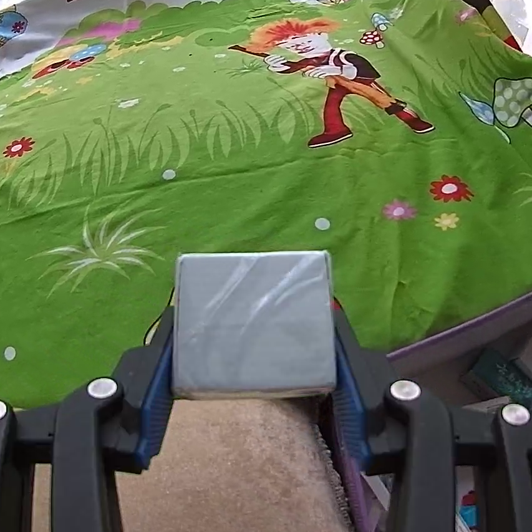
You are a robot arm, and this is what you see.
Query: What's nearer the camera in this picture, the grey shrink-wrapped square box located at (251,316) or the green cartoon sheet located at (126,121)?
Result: The grey shrink-wrapped square box.
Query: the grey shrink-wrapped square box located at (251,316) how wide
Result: 4.2cm.
